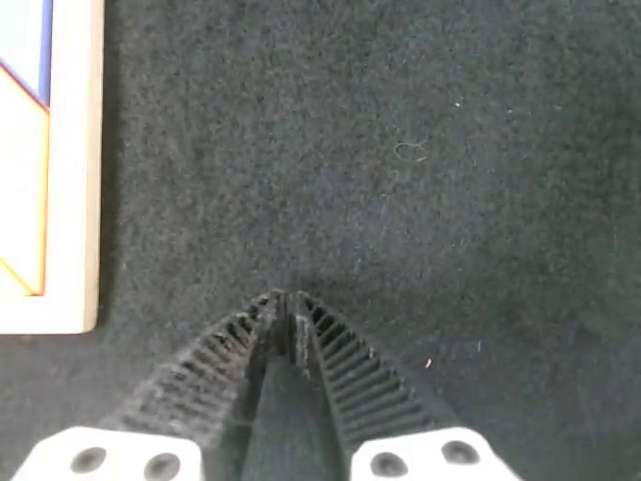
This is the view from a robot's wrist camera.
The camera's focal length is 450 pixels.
Could you check which is nearer to the camera, pixel 299,386 or pixel 416,405? Reply in plain English.

Looks like pixel 416,405.

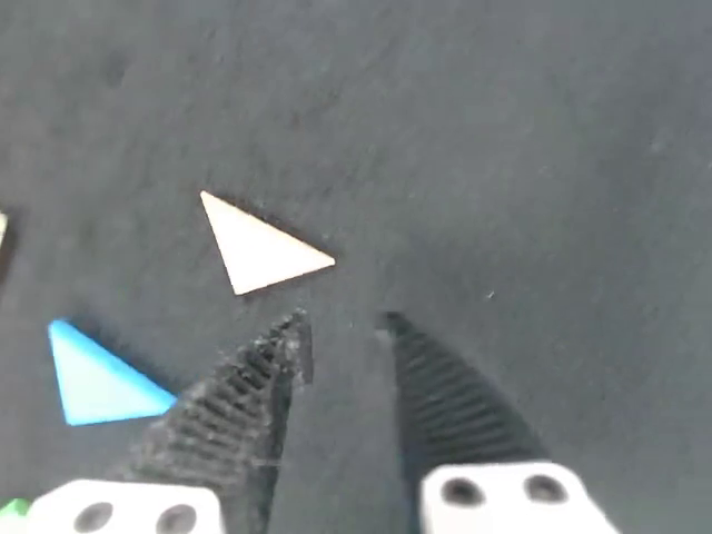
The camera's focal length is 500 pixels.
Could you check which is nearer to the camera, pixel 447,375 or pixel 649,484? Reply in plain English.

Looks like pixel 447,375.

